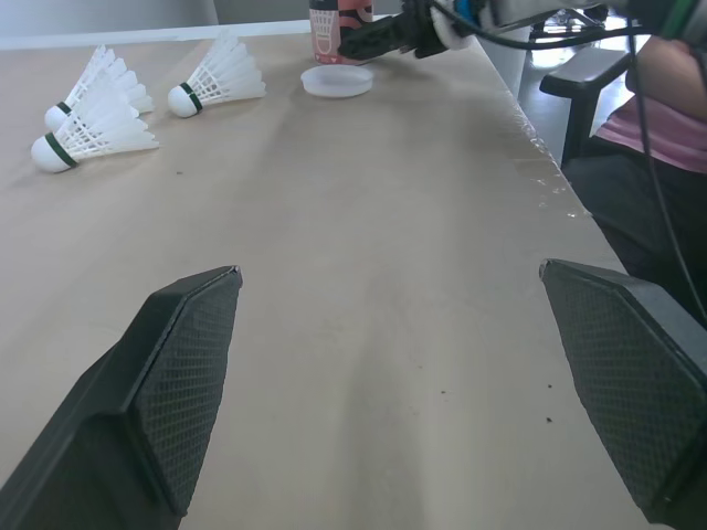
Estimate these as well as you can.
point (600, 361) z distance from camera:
7.8 cm
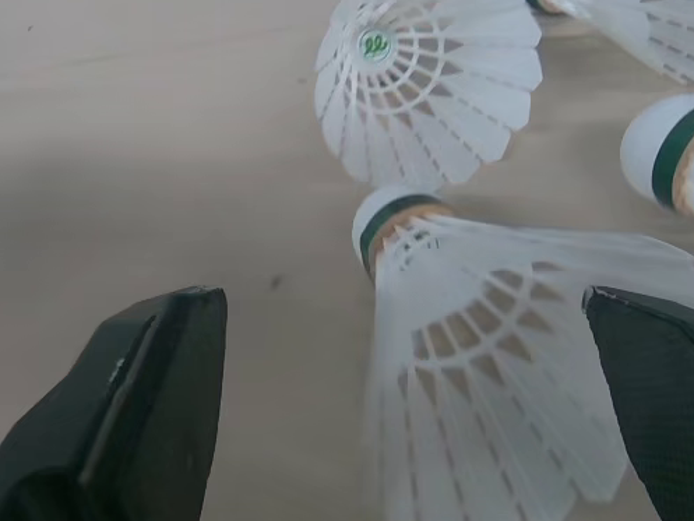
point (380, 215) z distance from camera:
13.9 cm
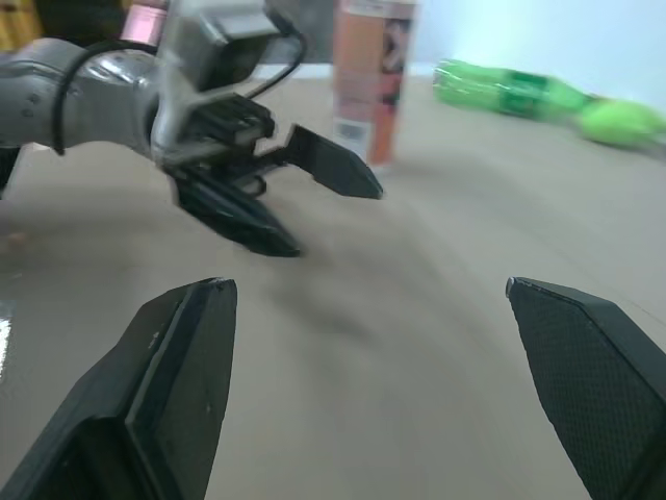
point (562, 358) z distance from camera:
7.9 cm
